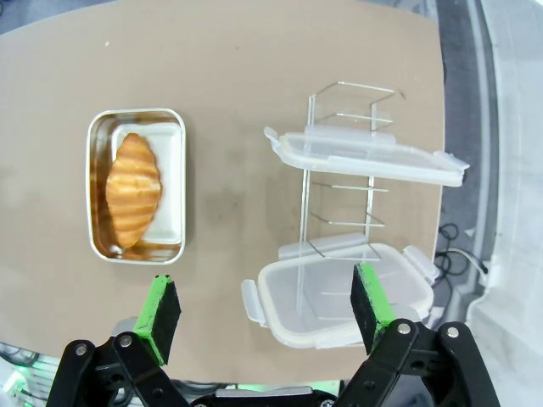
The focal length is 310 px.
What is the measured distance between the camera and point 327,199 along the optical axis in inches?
16.17

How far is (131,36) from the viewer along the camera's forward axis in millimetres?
357

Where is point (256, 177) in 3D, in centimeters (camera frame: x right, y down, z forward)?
(-1.9, -4.1, 40.1)

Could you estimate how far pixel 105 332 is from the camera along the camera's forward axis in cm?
42.3

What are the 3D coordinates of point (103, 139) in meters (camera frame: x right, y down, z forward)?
(-0.223, -0.093, 0.364)

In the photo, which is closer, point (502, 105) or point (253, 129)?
point (253, 129)

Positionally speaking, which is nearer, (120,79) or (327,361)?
(120,79)

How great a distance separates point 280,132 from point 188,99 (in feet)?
0.42

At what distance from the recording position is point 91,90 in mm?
365

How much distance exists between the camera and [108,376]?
82mm

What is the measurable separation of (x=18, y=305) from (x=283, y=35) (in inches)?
24.86

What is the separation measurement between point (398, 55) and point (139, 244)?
1.498ft

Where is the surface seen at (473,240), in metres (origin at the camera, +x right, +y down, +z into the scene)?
(1.080, 0.166, 1.403)

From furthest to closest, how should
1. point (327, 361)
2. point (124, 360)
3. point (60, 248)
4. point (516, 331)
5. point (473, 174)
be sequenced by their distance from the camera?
point (473, 174), point (516, 331), point (327, 361), point (60, 248), point (124, 360)

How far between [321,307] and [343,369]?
0.736ft

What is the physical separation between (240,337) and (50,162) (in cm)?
39.2

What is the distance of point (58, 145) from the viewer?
0.37 m

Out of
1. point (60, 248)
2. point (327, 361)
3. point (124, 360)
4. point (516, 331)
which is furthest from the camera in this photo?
point (516, 331)

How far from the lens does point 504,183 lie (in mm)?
1247

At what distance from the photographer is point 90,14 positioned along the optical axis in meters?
0.34

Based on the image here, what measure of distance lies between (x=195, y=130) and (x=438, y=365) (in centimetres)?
37.4

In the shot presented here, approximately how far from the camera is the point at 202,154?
39.2 centimetres

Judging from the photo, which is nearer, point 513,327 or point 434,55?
point 434,55
